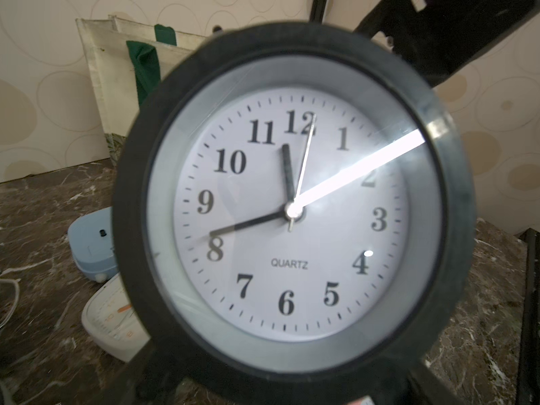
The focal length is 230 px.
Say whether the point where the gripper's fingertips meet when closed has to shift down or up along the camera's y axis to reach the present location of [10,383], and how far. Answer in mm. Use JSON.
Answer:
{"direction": "down", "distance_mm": 108}

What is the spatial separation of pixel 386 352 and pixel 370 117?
0.217 feet

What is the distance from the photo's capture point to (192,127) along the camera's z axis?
7.3 centimetres

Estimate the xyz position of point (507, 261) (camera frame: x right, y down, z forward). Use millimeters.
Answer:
(459, 107, 427)

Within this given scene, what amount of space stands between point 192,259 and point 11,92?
540 mm

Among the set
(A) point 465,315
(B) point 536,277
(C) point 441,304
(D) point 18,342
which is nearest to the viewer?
(C) point 441,304

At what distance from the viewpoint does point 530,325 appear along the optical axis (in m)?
0.332

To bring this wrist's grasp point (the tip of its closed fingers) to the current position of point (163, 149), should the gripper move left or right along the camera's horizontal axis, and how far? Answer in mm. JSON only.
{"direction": "left", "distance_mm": 34}

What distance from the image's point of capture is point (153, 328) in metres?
0.064

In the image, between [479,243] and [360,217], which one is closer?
[360,217]

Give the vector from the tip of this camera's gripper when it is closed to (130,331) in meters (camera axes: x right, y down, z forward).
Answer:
(-0.142, 0.071, 0.134)

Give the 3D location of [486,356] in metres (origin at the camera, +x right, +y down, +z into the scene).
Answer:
(0.285, 0.190, 0.291)

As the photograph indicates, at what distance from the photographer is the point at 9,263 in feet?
0.973

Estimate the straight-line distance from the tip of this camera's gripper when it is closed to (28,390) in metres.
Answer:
0.277

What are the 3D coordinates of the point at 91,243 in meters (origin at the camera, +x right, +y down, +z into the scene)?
(-0.224, 0.048, 0.289)

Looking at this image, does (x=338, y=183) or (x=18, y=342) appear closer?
(x=338, y=183)

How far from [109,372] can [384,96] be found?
12.50 inches

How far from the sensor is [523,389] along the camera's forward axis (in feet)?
0.874

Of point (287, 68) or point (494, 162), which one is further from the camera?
point (494, 162)

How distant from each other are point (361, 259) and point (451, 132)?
0.143 ft

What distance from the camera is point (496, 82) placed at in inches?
18.93

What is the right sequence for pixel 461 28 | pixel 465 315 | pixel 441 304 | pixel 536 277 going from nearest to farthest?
pixel 441 304
pixel 461 28
pixel 465 315
pixel 536 277

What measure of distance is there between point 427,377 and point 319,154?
0.227ft

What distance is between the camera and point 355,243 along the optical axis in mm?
75

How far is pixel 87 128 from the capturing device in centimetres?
47.5

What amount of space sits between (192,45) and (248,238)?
522 millimetres

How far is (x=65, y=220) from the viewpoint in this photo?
1.170 feet
